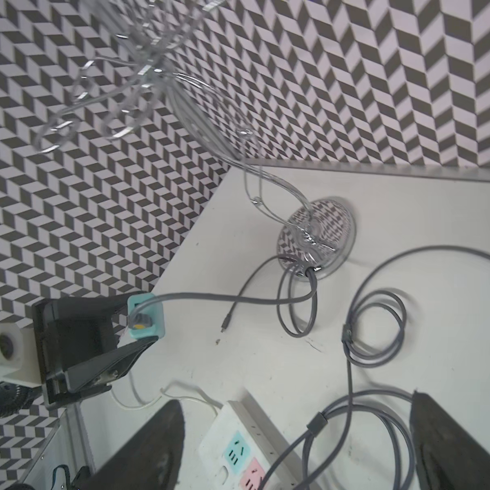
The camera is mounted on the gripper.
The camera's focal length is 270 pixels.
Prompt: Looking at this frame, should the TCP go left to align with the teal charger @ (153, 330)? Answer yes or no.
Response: Yes.

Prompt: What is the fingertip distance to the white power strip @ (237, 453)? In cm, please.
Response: 31.4

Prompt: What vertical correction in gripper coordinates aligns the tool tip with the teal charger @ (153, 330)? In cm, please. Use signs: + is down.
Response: 10.3

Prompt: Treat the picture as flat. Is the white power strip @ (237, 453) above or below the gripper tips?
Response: Below.

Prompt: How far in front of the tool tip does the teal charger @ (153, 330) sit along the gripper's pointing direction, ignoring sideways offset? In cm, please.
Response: 15.5

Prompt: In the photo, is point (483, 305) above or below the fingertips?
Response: Above.

